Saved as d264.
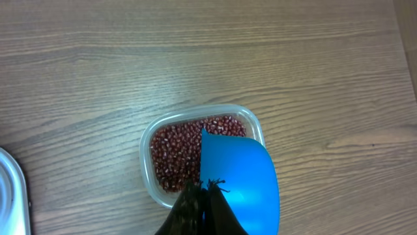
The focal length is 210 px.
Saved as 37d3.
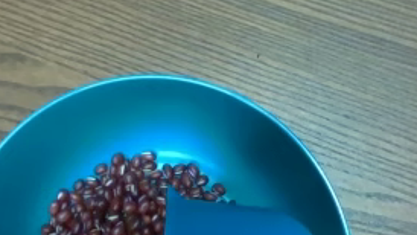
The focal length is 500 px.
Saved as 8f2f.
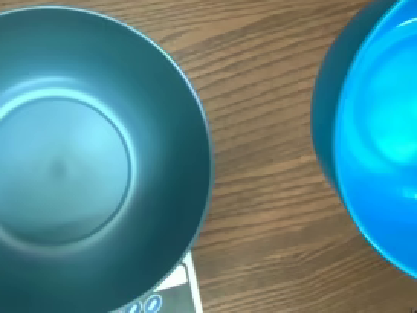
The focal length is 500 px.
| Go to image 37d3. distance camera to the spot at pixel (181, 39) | 327mm |
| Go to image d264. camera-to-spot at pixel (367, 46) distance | 442mm |
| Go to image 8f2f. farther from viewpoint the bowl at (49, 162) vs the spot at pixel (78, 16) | the bowl at (49, 162) |
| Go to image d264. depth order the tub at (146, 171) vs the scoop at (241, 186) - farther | the tub |
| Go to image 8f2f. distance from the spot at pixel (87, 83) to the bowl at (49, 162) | 56mm |
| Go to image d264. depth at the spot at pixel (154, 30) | 339mm |
